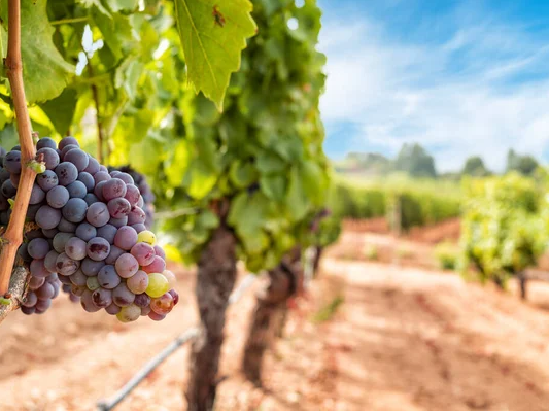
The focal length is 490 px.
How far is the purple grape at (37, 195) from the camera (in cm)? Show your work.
Edges: (37, 183), (32, 205)
Real span ≈ 3.3 cm
Span in the image = √((37 − 32)² + (205 − 183)²) = 23 px
Distance from the camera = focal length × real span ÷ span in the image = 490 × 3.3 ÷ 23 = 70.3 cm
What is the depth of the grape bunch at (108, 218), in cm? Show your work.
Edges: (41, 139), (41, 312)
Real span ≈ 26.1 cm
Span in the image = 312 − 139 = 173 px
Distance from the camera = focal length × real span ÷ span in the image = 490 × 26.1 ÷ 173 = 73.9 cm
